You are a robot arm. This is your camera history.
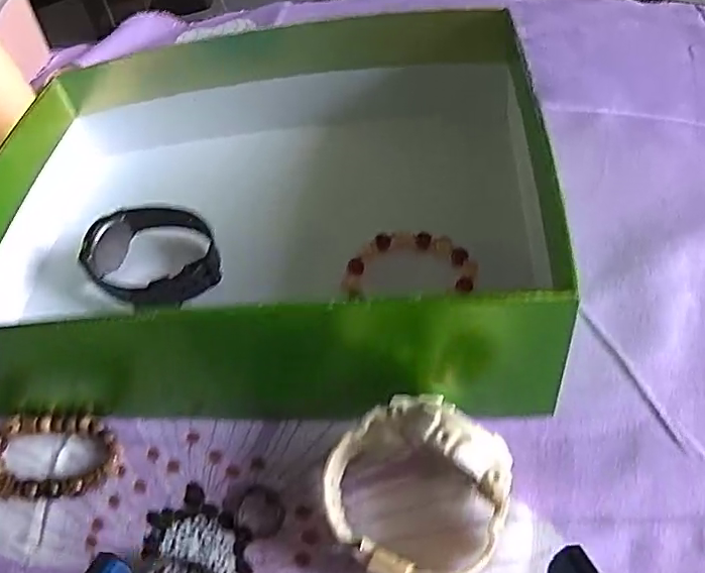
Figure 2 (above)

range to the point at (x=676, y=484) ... 7.9 inches.
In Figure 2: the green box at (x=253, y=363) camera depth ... 8.3 inches.
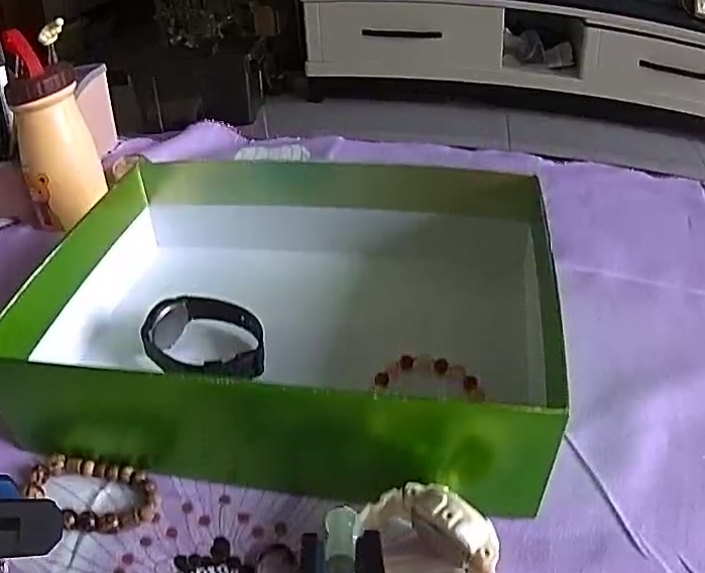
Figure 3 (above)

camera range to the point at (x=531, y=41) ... 70.4 inches.
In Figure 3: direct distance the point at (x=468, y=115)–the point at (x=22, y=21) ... 78.2 inches.
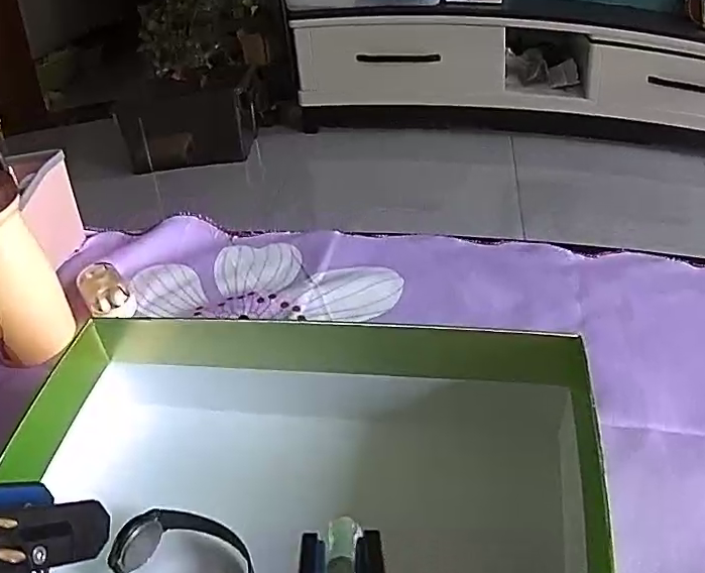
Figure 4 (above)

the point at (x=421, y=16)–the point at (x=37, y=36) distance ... 83.4 inches.
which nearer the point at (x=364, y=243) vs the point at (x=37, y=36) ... The point at (x=364, y=243).
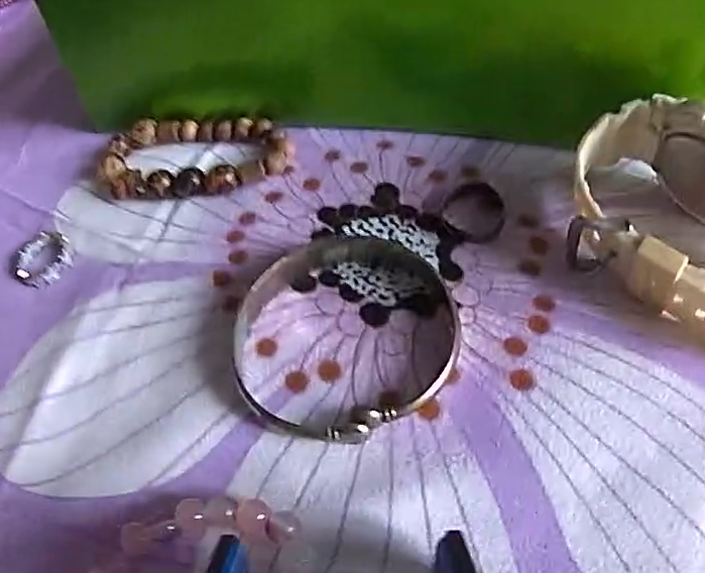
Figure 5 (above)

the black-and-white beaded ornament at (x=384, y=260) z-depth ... 7.0 inches.
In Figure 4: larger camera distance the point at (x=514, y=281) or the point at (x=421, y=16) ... The point at (x=421, y=16).
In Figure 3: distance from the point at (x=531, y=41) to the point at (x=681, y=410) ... 68.5 inches.
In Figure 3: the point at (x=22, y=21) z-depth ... 91.2 inches.
